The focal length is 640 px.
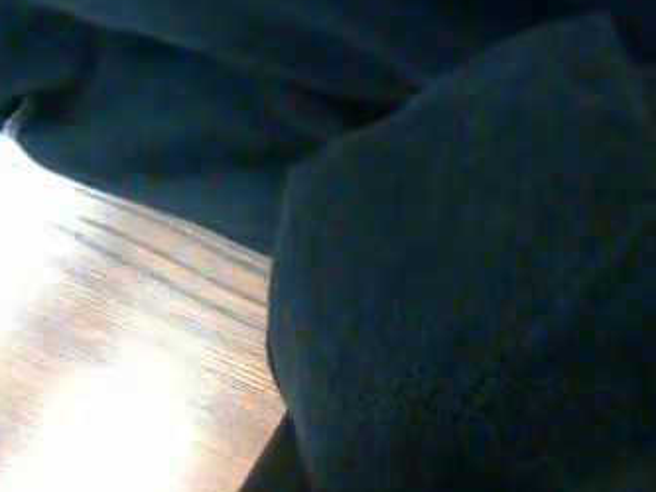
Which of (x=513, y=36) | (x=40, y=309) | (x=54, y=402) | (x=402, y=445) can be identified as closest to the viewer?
(x=402, y=445)

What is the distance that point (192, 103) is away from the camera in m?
0.17

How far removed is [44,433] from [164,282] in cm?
12.6

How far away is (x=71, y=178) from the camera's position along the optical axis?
0.619ft

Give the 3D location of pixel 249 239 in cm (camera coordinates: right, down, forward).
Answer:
(-2.2, -0.2, 18.6)

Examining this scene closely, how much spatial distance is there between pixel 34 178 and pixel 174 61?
7.8 centimetres

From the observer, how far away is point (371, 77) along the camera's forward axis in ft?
0.48

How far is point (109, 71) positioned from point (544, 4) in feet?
0.36

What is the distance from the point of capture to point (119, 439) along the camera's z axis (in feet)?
0.87

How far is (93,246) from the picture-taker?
21.7cm

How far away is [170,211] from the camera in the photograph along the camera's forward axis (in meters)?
0.19

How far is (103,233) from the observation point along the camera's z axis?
8.36 inches

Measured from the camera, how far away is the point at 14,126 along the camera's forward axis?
0.18 metres

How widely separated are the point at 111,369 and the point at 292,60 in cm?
15.0

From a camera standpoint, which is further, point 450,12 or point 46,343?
point 46,343

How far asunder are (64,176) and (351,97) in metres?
0.09

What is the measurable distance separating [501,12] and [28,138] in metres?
0.13

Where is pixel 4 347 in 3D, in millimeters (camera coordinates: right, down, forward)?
(-132, 42, 265)

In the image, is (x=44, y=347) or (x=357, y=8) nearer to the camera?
(x=357, y=8)

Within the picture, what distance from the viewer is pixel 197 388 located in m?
0.23

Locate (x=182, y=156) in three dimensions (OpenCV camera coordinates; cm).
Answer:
(-3.9, -2.4, 17.5)

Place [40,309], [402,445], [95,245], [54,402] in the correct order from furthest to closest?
[54,402] → [40,309] → [95,245] → [402,445]

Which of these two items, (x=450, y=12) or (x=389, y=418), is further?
(x=450, y=12)
